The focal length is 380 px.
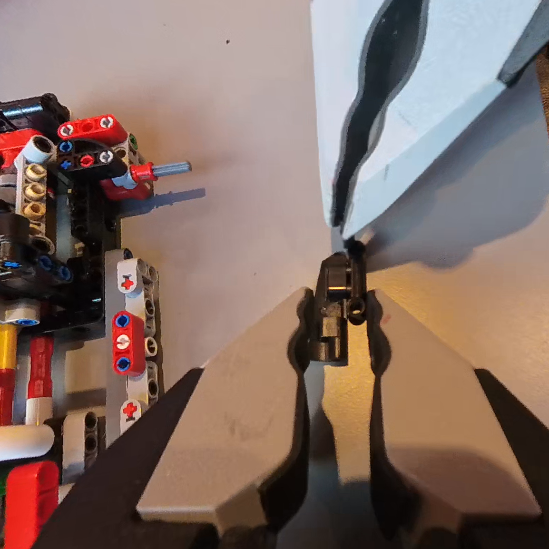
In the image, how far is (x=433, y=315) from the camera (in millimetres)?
142

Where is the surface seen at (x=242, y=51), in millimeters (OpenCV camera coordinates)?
(-12, -108, 215)

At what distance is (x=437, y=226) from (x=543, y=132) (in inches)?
2.54

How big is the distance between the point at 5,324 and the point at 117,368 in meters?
0.04

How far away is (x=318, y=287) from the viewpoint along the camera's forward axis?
0.15m

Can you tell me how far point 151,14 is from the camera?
238 millimetres

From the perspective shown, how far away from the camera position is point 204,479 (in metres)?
0.07

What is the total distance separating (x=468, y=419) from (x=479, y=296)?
0.274 feet

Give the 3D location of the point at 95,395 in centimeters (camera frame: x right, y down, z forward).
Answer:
(-6.9, 5.0, 16.3)

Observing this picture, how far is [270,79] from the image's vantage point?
20.5cm

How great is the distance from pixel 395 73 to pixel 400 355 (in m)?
0.09

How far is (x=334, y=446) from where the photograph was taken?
0.434 ft

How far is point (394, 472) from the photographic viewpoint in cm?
6.2

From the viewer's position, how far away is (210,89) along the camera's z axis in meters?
0.21

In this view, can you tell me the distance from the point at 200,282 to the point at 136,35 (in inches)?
5.68

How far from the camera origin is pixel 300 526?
12.5 centimetres

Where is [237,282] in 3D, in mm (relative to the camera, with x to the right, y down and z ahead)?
(-14, 5, 168)
